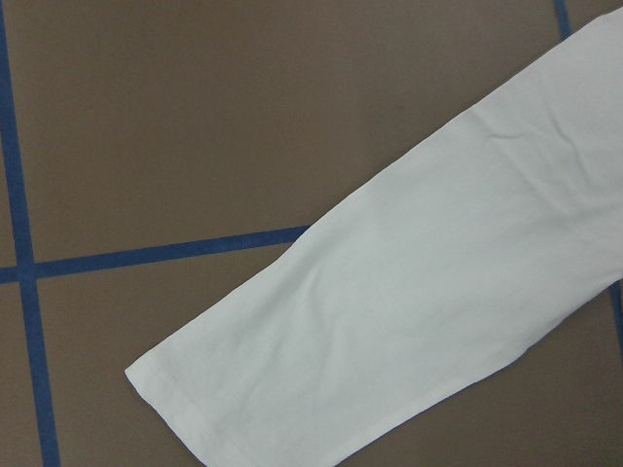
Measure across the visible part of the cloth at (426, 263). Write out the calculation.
Physical span ≈ 15.9 cm
Edges: (367, 183), (502, 366)
Span in pixels = sqrt((502 - 367)^2 + (366 - 183)^2) = 227 px
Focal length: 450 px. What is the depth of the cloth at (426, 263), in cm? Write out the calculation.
Distance = focal length * physical span / span in pixels = 450 * 15.9 / 227 = 31.5 cm
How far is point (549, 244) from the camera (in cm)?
32.5
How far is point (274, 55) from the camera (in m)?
0.310
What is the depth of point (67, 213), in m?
0.285
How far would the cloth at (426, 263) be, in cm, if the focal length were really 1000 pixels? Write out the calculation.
Distance = focal length * physical span / span in pixels = 1000 * 15.9 / 227 = 70.0 cm
